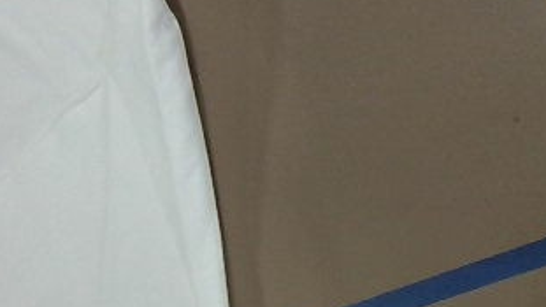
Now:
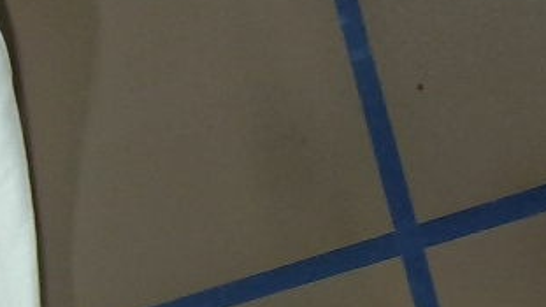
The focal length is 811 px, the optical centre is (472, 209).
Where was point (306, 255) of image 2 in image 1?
[526, 240]
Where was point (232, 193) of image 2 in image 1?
[439, 179]
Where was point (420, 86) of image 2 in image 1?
out of view
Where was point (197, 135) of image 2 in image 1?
[396, 120]
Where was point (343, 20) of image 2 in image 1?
out of view
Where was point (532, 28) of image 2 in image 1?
out of view
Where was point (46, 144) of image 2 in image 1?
[227, 138]
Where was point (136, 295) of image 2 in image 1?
[334, 293]
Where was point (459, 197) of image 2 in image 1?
out of view
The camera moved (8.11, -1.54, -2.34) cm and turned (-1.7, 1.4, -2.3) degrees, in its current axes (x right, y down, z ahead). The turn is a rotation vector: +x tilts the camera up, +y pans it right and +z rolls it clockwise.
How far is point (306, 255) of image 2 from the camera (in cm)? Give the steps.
Match in image 1: (526, 240)
Lens distortion: small
With the camera's turn undone = (526, 240) rotated by (1.7, -1.4, 2.3) degrees = (505, 218)
Disparity in x = 505 − 306 = 199 px
Pixels from centre = 505 − 472 = 33 px
Depth = (focal length × move right − pixels from centre × move ahead) / disparity = (811 × 8.11 − 33 × (-2.34)) / 199 = (6577.21 − (-77.22)) / 199 = 6654.43 / 199 = 33.4 cm
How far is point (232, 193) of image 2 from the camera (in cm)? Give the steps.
Match in image 1: (439, 179)
Lens distortion: small
With the camera's turn undone = (439, 179) rotated by (1.7, -1.4, 2.3) degrees = (421, 153)
Disparity in x = 421 − 232 = 189 px
Pixels from centre = 421 − 472 = -51 px
Depth = (focal length × move right − pixels from centre × move ahead) / disparity = (811 × 8.11 − (-51) × (-2.34)) / 189 = (6577.21 − 119.34) / 189 = 6457.87 / 189 = 34.2 cm
